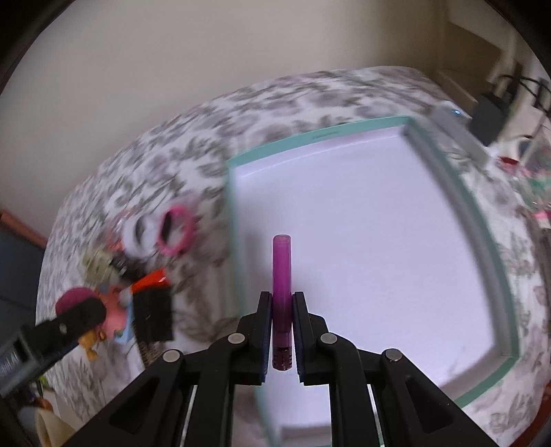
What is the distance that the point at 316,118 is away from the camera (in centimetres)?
25.8

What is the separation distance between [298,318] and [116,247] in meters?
0.273

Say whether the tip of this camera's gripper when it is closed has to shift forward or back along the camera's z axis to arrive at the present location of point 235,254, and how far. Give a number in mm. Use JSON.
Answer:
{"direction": "forward", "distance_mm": 48}

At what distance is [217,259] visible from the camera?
0.689 ft

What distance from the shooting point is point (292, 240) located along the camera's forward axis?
0.195m

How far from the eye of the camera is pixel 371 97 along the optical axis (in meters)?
0.255

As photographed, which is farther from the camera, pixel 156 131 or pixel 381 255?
pixel 156 131

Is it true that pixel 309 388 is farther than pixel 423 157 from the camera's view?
No

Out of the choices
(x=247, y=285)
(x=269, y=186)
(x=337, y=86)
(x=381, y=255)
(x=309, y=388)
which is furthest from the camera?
(x=337, y=86)

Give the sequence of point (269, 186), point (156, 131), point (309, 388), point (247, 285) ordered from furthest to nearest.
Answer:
point (156, 131)
point (269, 186)
point (247, 285)
point (309, 388)

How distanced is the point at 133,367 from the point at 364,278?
0.928 ft

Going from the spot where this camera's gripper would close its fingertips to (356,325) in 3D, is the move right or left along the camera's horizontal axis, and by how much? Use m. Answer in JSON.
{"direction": "right", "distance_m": 0.060}

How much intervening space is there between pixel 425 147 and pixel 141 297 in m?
0.346

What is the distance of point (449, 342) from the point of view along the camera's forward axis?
12.2 centimetres

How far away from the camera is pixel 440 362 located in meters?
0.117

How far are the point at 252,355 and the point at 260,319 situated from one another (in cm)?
2.2

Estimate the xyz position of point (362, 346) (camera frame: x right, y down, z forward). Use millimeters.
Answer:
(66, 82, 145)

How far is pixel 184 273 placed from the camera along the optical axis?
0.702 ft

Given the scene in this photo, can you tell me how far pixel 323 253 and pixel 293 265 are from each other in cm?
2.9

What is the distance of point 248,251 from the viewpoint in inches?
7.94

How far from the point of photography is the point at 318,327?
0.286ft

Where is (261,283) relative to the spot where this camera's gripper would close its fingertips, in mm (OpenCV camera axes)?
(-17, 0, 57)

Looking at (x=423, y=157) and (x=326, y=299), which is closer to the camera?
(x=326, y=299)

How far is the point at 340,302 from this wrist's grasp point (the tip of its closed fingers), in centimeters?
6.0

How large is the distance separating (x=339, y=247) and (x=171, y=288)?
0.180 m

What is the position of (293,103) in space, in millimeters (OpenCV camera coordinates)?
(23, -220, 284)

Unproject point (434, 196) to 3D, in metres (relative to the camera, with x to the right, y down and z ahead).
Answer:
(0.161, -0.047, 0.173)
